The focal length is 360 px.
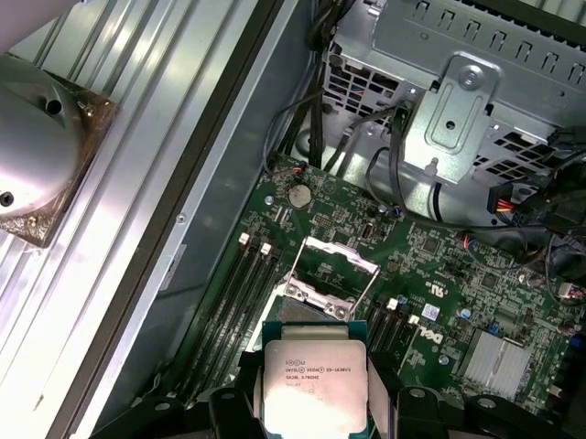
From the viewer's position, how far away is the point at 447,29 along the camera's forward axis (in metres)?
0.248

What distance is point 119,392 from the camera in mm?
229

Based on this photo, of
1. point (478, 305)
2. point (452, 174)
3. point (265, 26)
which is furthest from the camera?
point (478, 305)

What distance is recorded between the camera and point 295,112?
34.5 cm

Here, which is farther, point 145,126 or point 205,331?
point 145,126

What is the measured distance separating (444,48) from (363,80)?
0.058 metres

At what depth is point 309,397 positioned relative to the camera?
5.69 inches

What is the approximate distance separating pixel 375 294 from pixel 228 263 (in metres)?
0.132

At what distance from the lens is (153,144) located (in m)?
0.349

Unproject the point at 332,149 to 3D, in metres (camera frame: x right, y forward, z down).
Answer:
(0.038, 0.345, -0.071)

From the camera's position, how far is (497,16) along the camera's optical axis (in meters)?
0.251

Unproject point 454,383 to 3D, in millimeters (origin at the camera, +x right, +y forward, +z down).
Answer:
(138, 307, 137)

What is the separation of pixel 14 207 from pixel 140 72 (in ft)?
0.559

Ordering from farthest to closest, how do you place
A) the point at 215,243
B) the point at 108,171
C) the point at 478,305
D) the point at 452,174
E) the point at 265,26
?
1. the point at 108,171
2. the point at 478,305
3. the point at 215,243
4. the point at 452,174
5. the point at 265,26

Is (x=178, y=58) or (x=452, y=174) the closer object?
(x=452, y=174)

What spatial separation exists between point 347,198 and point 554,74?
171 millimetres

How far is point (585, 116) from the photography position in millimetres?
241

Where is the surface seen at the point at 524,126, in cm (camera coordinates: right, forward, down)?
(15.8, 24.4, -6.7)

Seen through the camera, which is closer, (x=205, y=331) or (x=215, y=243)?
(x=215, y=243)

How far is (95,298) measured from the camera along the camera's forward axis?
0.342 metres

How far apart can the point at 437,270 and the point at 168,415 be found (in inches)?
10.72

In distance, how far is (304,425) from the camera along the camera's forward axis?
144 millimetres

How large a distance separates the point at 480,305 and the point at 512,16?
22.4 cm
